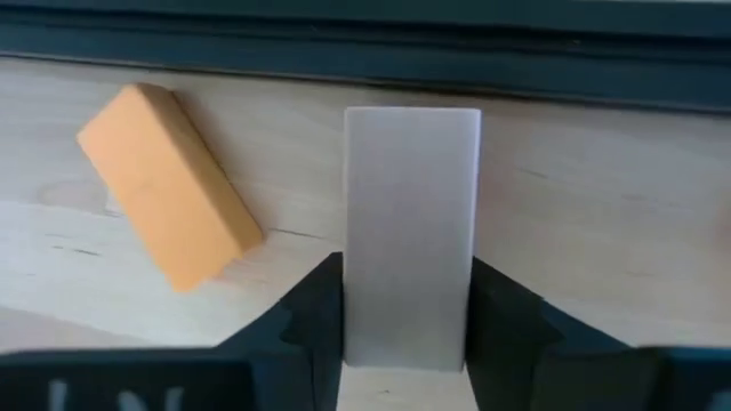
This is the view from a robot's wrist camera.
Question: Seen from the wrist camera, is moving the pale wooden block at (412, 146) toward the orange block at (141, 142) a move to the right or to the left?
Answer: left

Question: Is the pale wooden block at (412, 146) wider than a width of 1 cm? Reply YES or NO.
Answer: YES.

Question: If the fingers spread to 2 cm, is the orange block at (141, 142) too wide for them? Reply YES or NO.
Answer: YES.

